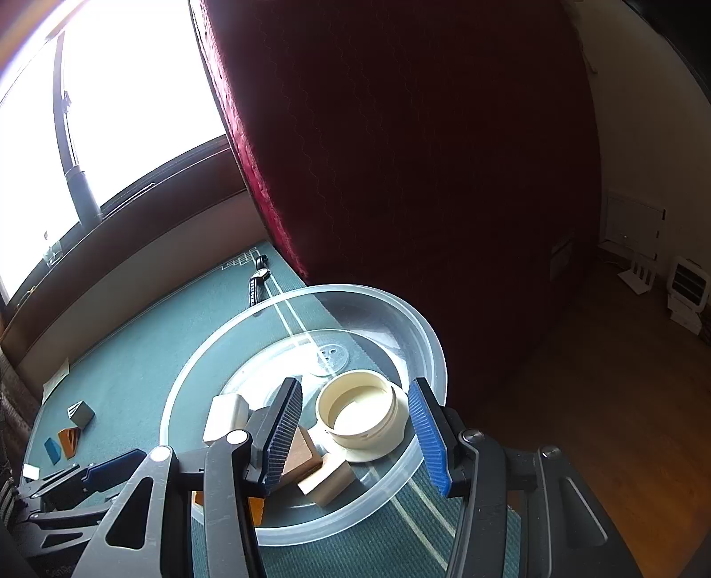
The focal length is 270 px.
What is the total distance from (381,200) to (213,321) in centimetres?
30.9

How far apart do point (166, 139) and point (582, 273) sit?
5.553ft

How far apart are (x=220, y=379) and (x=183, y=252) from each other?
43.2 centimetres

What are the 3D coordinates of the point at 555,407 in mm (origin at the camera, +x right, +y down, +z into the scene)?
(649, 312, 686)

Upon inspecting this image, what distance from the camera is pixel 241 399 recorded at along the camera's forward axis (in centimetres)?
19.6

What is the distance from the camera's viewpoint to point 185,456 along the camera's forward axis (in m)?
0.068

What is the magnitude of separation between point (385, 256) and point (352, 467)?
0.354 meters

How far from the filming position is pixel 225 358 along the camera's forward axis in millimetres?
251

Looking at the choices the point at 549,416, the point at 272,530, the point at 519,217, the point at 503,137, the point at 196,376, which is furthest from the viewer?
the point at 549,416

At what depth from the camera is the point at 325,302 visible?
0.275 m

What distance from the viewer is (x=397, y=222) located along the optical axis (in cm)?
43.1

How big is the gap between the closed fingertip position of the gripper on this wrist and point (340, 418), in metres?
0.055

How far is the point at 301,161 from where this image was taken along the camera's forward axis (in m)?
0.335

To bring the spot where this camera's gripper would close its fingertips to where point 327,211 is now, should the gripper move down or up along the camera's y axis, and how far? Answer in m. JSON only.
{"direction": "up", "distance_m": 0.184}

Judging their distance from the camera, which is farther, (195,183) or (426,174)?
(195,183)

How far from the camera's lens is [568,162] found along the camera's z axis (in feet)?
2.090

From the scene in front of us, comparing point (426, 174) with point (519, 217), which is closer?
point (426, 174)

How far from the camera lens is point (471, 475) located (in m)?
0.064

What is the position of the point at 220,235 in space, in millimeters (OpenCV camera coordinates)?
(-310, -173, 547)

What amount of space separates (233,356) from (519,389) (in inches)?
34.66

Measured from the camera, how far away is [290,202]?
0.359m

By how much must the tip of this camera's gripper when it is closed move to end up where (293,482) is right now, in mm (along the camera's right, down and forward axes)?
(-42, 72, 18)

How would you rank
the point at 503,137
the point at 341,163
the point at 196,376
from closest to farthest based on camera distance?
the point at 196,376 < the point at 341,163 < the point at 503,137

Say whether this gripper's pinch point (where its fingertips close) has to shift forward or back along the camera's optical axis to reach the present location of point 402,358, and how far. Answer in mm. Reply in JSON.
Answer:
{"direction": "forward", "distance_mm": 75}

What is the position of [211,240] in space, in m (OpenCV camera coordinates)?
(-0.330, -0.163, 0.543)

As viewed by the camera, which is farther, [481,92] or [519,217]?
[519,217]

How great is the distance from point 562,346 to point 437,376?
1026mm
